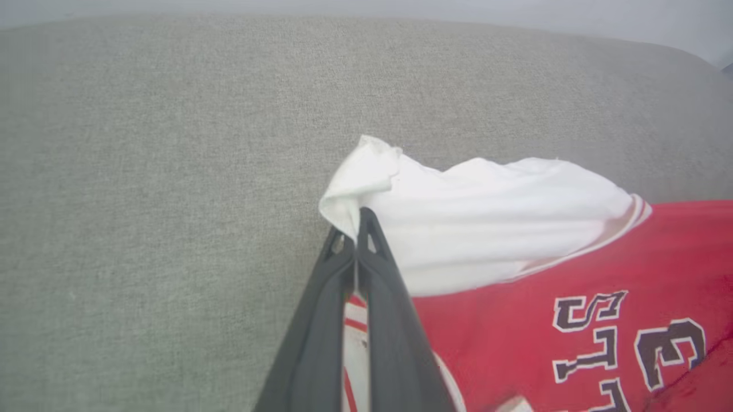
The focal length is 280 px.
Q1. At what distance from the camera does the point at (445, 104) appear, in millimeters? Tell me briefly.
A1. Measured from the camera, the point at (445, 104) is 262 mm away.

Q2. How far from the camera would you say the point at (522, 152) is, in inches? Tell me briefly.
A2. Seen from the camera, the point at (522, 152) lies at a depth of 9.8 in.

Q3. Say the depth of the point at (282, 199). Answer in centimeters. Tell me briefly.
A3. The depth of the point at (282, 199) is 19.7 cm.

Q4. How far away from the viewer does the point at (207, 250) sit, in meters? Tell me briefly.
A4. The range from the camera to the point at (207, 250) is 0.176 m.

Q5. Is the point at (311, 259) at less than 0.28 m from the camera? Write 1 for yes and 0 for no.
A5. 1

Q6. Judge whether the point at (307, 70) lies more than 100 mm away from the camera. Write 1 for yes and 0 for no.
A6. 1

